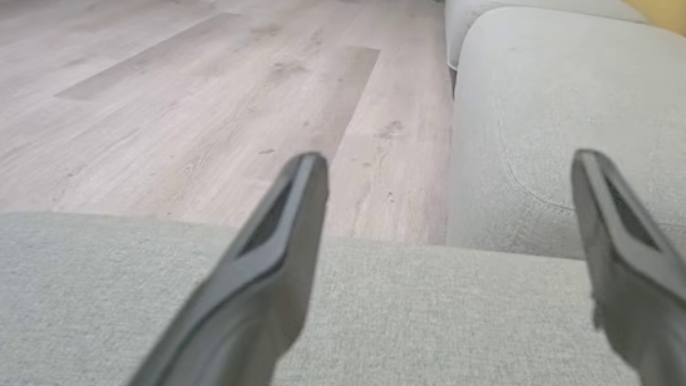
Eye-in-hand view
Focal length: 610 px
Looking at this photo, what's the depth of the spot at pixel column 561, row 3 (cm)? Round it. 160 centimeters
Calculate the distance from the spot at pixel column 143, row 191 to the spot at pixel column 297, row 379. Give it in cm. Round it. 100 centimeters
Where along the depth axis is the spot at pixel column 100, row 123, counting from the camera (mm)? 1487 millimeters
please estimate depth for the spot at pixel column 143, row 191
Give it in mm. 1220 millimeters
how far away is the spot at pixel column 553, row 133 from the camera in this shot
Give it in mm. 658 millimeters
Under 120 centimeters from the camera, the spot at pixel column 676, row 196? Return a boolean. true
